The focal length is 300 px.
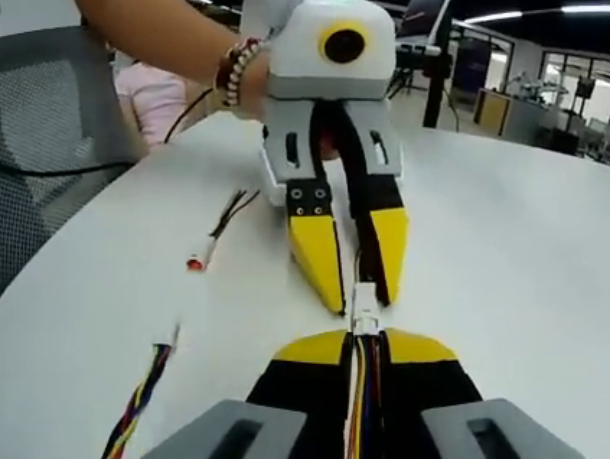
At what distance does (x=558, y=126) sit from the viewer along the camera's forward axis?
10.752 feet

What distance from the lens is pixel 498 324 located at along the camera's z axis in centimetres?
13.3

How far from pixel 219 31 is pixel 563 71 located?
636.4cm

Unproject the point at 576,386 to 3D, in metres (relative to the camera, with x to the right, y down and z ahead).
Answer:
(0.124, 0.083, 0.089)

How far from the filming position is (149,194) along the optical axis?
0.237 m

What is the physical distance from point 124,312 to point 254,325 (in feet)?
0.226

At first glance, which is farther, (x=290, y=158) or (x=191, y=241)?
(x=191, y=241)

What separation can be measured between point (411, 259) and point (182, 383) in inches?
5.81

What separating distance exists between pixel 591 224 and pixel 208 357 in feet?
1.249

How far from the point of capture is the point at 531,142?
3.532 meters

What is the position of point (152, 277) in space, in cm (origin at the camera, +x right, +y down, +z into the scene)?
(-8.7, 2.9, 15.6)

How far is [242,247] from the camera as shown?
0.187 m

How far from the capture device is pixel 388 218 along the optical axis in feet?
0.502

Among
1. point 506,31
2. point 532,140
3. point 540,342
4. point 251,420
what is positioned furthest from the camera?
point 506,31

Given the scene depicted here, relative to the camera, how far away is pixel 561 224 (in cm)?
22.7

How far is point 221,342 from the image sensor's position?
12.6cm

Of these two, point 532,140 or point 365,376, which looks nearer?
point 365,376

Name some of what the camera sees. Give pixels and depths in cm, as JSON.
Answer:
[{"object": "white connector", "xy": [364, 312], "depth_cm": 12.7}]
